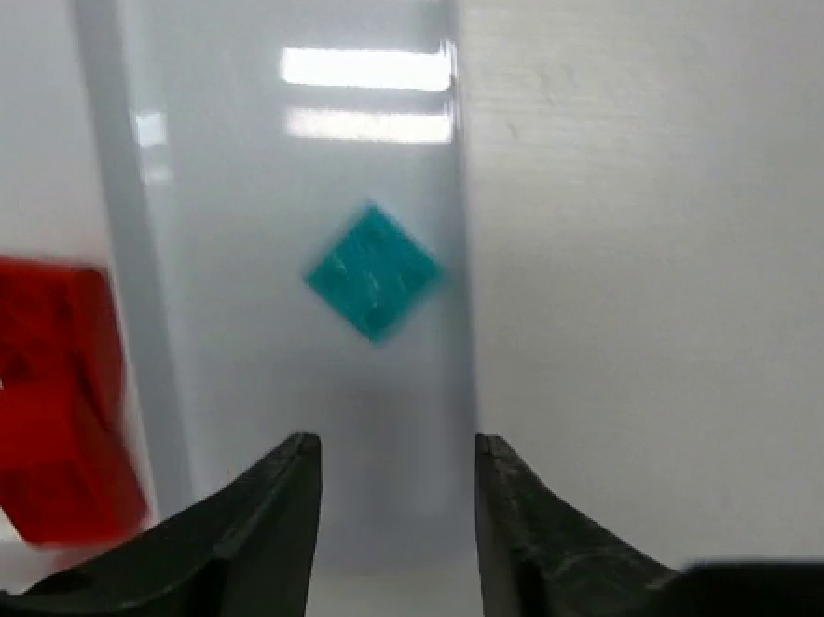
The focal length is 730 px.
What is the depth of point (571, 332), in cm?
24.3
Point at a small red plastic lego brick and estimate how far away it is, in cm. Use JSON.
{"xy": [56, 472], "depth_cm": 21.6}
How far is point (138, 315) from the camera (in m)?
0.241
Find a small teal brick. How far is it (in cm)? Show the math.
Position in the image: (375, 276)
Opposite edges: (338, 314), (409, 237)
Size in pixels = √((409 - 338)² + (314 - 237)²) = 105 px
Actual size ≈ 3.1 cm
Depth = focal length · actual size / size in pixels = 730 · 3.1 / 105 = 21.6 cm
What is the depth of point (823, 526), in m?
0.259
